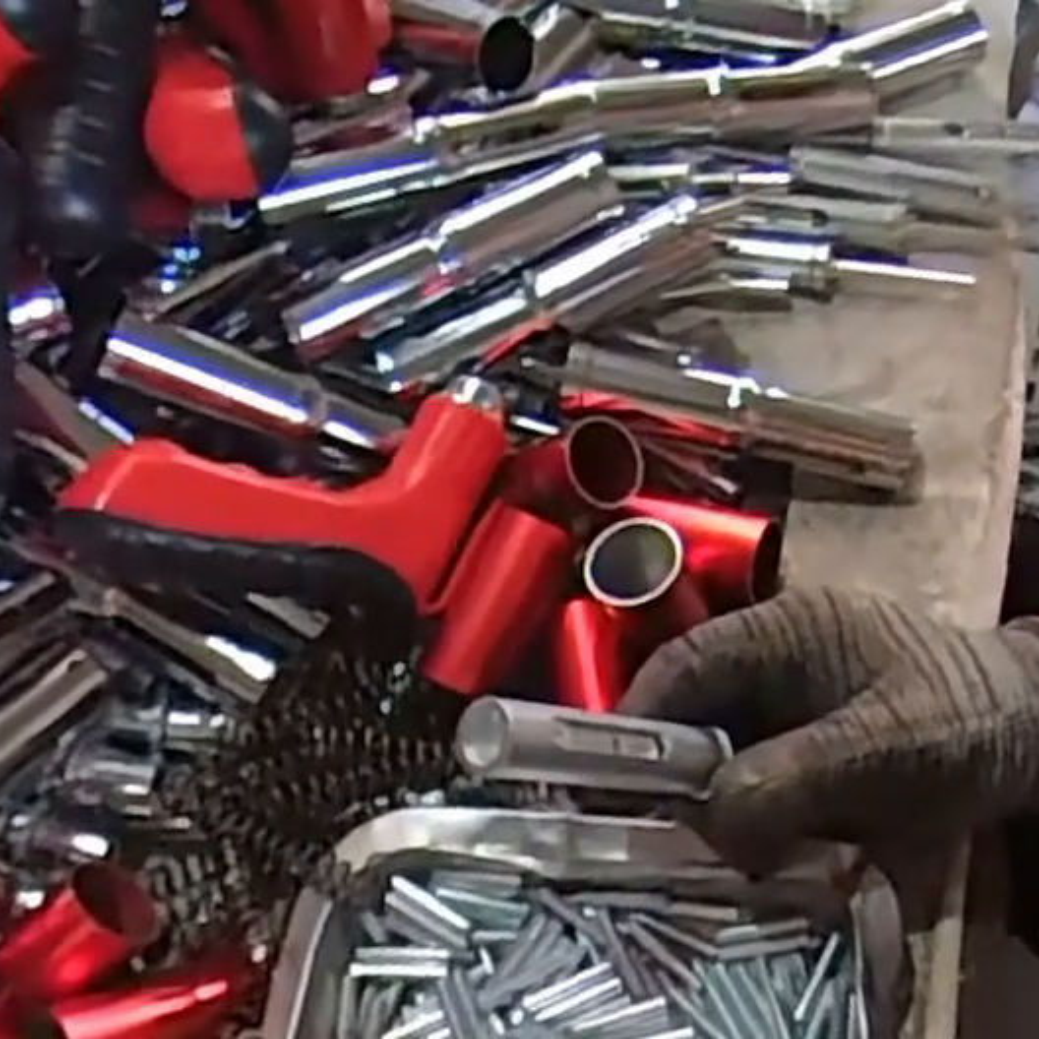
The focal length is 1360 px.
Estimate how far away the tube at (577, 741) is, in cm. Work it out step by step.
Endpoints: (456, 727), (726, 761)
True size ≈ 6.7 cm
Apparent size = √((726 - 456)² + (761 - 727)²) = 272 px
Distance from the camera = focal length · true size / apparent size = 1360 · 6.7 / 272 = 33.5 cm
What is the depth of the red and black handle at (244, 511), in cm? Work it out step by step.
Endpoints: (54, 531), (502, 460)
True size ≈ 13.9 cm
Apparent size = √((502 - 54)² + (531 - 460)²) = 454 px
Distance from the camera = focal length · true size / apparent size = 1360 · 13.9 / 454 = 41.6 cm
